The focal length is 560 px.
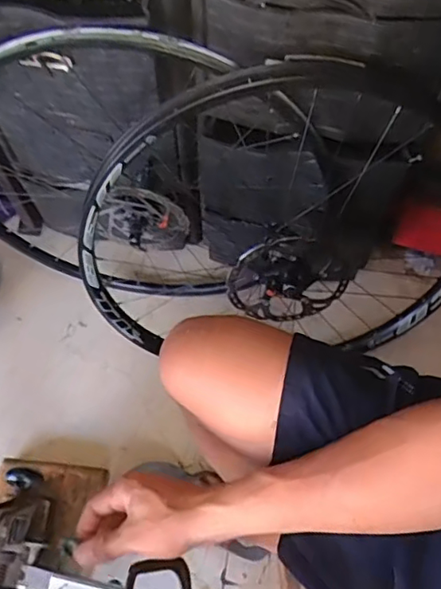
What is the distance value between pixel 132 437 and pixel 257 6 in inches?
28.82

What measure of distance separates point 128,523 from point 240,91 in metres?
0.452

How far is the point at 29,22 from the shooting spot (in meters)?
0.654

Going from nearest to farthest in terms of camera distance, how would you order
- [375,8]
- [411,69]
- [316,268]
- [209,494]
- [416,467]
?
[416,467] → [209,494] → [375,8] → [411,69] → [316,268]

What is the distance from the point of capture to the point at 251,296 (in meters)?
0.874

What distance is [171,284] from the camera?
1.115 meters

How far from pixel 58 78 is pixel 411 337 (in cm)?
77.1

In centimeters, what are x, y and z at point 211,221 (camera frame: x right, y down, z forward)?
(-1.6, -12.7, 97.8)

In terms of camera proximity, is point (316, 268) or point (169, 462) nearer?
point (316, 268)

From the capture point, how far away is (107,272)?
1128 mm

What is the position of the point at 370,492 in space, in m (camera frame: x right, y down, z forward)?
(0.112, 0.147, 0.421)

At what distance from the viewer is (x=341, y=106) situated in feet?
2.386

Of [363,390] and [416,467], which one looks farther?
[363,390]

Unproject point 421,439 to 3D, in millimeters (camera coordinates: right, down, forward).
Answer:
(144, 103, 402)

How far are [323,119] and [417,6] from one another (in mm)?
199

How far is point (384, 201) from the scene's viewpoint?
2.842 feet

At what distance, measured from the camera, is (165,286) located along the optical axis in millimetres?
1124

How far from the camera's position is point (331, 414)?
0.484m

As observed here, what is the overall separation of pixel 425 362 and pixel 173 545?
74.7 centimetres

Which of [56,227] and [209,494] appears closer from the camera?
[209,494]

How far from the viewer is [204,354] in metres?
0.532

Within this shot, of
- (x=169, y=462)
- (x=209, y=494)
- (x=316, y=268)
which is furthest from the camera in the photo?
(x=169, y=462)

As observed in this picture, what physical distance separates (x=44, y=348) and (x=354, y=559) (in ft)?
2.505
